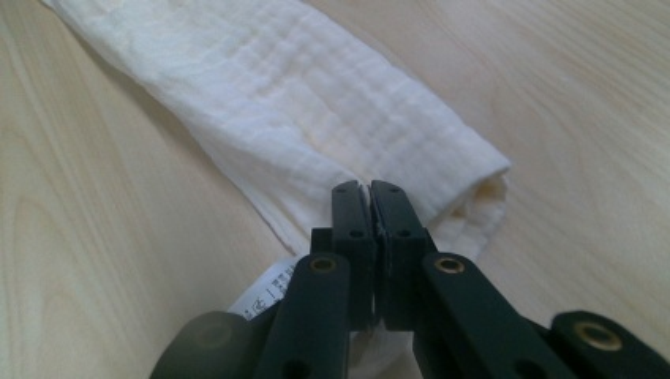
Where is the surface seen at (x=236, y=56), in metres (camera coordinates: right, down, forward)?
(-0.045, -0.062, 0.159)

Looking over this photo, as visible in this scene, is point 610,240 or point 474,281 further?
point 610,240

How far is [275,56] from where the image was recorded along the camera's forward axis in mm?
151

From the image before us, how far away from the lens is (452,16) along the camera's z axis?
0.165m

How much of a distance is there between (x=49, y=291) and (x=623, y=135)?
0.701 ft

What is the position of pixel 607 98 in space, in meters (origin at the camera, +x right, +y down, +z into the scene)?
(0.111, -0.037, 0.139)

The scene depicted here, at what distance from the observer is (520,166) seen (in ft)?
0.415

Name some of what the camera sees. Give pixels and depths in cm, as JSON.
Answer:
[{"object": "cloth", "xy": [316, 101], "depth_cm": 13.3}]

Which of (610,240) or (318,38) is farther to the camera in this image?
(318,38)

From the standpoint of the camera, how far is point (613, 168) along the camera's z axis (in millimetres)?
125

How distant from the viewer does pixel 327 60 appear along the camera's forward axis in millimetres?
142

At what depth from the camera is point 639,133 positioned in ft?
0.429

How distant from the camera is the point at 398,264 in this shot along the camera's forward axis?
0.074m

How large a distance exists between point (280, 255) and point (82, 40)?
158 mm

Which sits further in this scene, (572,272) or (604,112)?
(604,112)

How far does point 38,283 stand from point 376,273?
11.5 cm

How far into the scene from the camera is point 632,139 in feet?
0.425

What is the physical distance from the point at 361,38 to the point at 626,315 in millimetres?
143
